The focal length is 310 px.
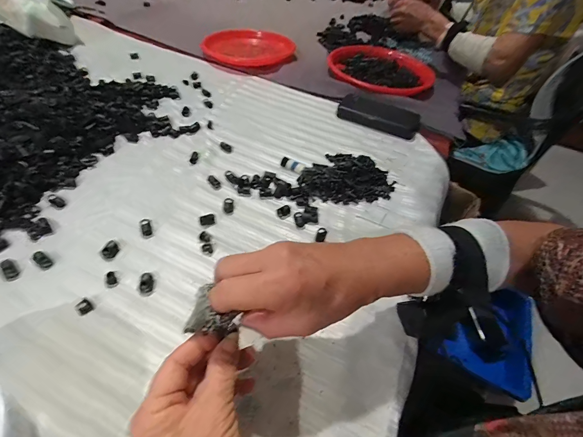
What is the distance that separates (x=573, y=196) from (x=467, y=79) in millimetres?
698

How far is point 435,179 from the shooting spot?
47.8 centimetres

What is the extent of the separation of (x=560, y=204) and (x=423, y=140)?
83.6 centimetres

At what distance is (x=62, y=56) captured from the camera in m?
0.625

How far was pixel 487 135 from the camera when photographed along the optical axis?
0.690 m

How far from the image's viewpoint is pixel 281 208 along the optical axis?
1.376ft

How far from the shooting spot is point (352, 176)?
18.12 inches

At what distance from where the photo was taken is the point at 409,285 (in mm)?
239

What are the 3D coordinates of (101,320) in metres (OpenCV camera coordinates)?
(-0.188, 0.101, 0.306)

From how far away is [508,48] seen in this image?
1.697 ft

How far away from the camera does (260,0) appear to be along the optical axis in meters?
1.035

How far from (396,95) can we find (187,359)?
581 millimetres

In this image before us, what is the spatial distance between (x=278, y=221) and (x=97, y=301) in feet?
0.730

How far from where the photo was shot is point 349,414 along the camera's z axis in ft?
0.891

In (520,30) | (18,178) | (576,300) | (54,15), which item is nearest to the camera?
(576,300)

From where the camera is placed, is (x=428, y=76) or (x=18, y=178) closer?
(x=18, y=178)

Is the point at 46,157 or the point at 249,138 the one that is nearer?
the point at 46,157

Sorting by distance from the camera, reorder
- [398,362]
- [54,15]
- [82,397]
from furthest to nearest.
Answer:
[54,15] > [398,362] > [82,397]

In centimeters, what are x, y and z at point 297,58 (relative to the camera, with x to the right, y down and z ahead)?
(1.5, -38.1, 73.2)

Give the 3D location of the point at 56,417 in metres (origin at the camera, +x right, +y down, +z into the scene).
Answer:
(-0.191, 0.162, 0.251)

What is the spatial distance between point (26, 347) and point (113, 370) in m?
0.083

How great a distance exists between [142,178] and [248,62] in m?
0.428

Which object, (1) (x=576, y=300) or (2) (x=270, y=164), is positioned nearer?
(1) (x=576, y=300)
